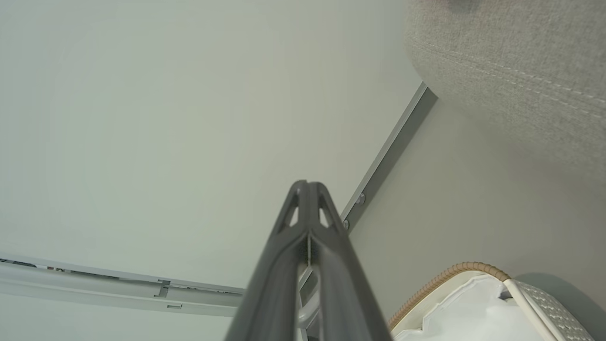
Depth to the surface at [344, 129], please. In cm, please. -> It's 70.1 centimeters away.
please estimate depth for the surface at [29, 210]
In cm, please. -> 64.5 centimeters from the camera.
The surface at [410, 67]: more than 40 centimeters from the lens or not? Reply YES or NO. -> YES.
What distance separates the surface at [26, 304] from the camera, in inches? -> Estimated at 23.5 inches.
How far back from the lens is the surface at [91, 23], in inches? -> Somewhere near 19.4 inches.
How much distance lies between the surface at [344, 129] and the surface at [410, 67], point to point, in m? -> It comes to 0.202 meters.
